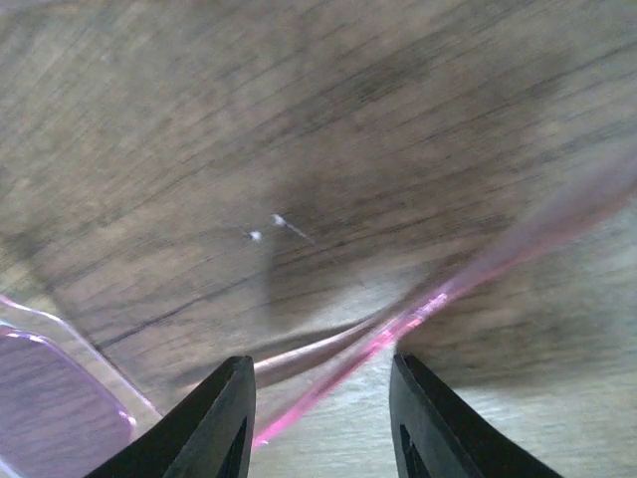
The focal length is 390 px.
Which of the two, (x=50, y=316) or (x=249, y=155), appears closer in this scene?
(x=249, y=155)

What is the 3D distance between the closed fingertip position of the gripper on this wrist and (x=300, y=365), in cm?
1.2

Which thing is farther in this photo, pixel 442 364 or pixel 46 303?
pixel 46 303

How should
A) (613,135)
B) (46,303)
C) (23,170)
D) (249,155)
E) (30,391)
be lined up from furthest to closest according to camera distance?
(30,391), (46,303), (23,170), (249,155), (613,135)

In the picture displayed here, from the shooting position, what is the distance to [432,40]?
6.6 centimetres

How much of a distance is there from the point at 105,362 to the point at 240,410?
0.083 metres

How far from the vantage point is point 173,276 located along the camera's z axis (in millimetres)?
107

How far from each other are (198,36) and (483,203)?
0.217 ft

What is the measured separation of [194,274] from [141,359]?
45 millimetres

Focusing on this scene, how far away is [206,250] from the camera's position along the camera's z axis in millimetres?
100

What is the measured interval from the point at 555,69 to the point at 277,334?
0.083 metres

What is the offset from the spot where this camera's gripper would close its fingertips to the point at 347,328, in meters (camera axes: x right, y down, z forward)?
(0.006, -0.013, 0.000)

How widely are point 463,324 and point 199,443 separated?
58 mm

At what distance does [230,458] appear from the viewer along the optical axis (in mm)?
78

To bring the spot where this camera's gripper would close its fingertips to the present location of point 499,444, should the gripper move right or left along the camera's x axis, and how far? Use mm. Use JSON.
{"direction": "right", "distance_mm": 26}

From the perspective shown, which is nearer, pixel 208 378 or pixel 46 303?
pixel 208 378

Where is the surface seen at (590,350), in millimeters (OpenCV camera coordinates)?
(56, 23, 78)

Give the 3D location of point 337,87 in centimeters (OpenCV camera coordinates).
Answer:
(0.4, -2.9, 7.4)

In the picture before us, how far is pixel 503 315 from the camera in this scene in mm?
81

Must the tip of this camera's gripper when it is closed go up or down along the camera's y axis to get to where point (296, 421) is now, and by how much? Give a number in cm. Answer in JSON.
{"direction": "down", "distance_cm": 2.0}

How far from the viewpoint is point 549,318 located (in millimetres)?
79

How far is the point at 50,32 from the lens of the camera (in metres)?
0.090

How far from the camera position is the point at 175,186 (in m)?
0.095

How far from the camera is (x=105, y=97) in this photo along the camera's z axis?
0.092m

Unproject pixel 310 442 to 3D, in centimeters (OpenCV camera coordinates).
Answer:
(-0.2, 6.1, 11.6)

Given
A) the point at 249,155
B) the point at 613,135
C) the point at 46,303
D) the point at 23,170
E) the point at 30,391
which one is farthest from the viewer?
the point at 30,391

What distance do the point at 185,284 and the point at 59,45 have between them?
65 millimetres
